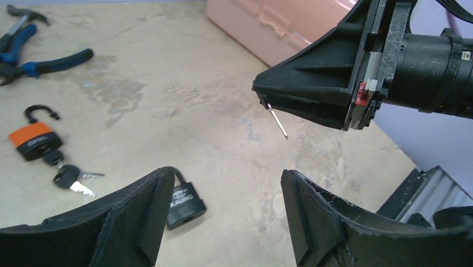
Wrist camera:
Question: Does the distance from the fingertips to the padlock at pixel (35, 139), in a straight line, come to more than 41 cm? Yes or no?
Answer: No.

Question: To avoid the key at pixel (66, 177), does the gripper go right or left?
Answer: right

